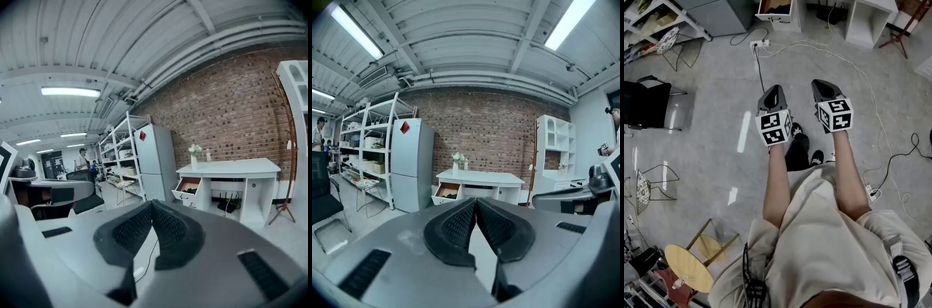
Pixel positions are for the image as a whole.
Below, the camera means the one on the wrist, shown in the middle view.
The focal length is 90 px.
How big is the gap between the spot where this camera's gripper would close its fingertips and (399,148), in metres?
1.515

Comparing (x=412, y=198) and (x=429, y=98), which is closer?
(x=412, y=198)

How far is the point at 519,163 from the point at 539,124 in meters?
0.916

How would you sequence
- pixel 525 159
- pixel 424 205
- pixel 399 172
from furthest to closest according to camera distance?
pixel 525 159 > pixel 424 205 > pixel 399 172

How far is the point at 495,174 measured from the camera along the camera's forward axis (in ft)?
4.862

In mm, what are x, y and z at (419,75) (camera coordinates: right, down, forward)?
(-947, -1521, 1380)

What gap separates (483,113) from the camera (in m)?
1.706

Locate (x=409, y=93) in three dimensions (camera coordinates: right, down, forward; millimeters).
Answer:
(-1434, -1502, 1870)

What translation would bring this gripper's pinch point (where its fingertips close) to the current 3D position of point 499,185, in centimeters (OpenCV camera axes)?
(42.2, 36.2, 102.0)

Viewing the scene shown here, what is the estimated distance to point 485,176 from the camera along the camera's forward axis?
1320 millimetres

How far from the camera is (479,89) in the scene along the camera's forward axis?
1711 mm

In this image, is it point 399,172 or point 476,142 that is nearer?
point 399,172

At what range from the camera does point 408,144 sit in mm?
1213

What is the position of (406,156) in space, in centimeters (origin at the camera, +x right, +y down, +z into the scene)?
(-86.3, 3.9, 122.0)

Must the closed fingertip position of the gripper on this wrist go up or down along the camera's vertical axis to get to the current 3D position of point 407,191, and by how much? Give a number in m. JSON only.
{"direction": "down", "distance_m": 0.523}

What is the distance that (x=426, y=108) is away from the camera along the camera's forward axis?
1.822 m

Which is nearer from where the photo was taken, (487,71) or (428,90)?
(487,71)

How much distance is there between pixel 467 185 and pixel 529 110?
2063 mm

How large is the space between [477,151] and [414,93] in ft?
6.754

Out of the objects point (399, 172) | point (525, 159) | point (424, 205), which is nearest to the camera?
point (399, 172)

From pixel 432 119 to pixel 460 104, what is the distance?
66.9 cm

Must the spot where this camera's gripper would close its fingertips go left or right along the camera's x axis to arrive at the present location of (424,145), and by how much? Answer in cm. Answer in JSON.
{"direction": "left", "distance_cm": 67.6}

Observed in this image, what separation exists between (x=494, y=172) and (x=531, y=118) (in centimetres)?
143.2

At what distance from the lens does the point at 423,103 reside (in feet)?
5.999

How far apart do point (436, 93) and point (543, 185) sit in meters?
2.851

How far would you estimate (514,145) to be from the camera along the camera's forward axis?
1.651m

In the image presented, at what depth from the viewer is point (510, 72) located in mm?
1201
